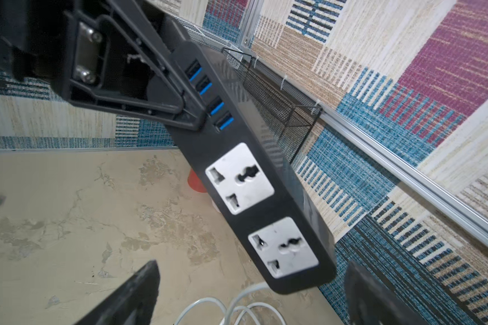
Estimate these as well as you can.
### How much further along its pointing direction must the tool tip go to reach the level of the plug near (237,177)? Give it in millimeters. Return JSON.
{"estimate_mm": 44}

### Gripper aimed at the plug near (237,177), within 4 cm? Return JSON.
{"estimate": true}

